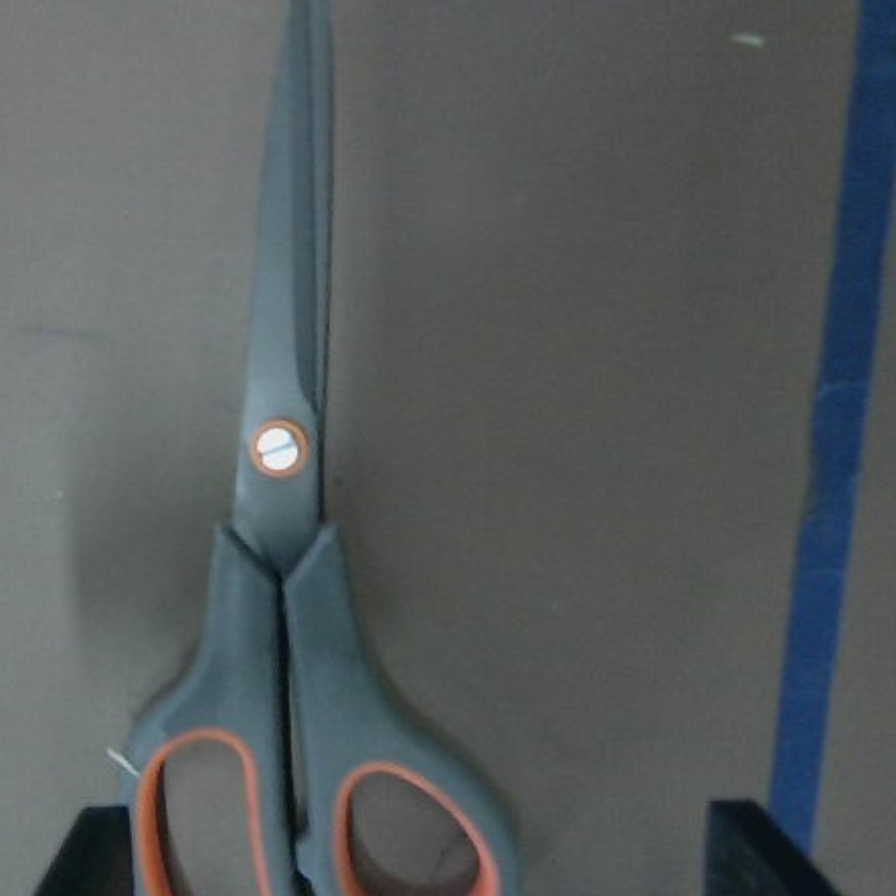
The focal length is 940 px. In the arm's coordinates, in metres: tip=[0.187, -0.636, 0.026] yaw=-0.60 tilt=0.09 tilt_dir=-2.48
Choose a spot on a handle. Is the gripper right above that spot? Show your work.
Handle: pixel (354, 733)
Where the gripper would land: (404, 751)
Gap right in the picture: about -0.010 m
Gap up in the picture: about 0.004 m
Picture right, in the arm's axes = (cos(yaw), sin(yaw)) = (cos(-0.60), sin(-0.60)) = (0.825, -0.565)
Picture up, in the arm's axes = (-sin(yaw), cos(yaw)) = (0.565, 0.825)
Move = gap right * picture right + gap up * picture up = -0.010 * (0.825, -0.565) + 0.004 * (0.565, 0.825) = (-0.006, 0.009) m
New position = tip + move = (0.187, -0.636) + (-0.006, 0.009) = (0.181, -0.627) m
Length of the move = sqrt((-0.006)^2 + 0.009^2) = 0.011 m
Lined up (within 0.02 m)? 0.011 < 0.02, so yes
